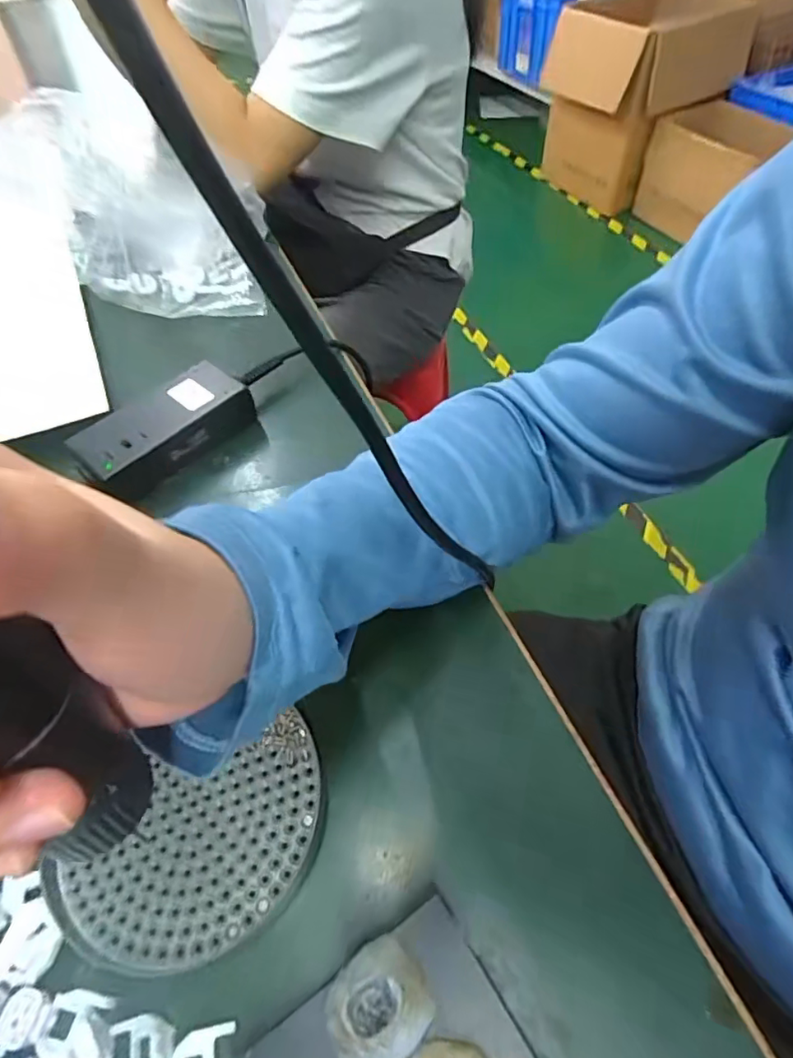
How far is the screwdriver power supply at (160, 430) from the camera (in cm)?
36.5
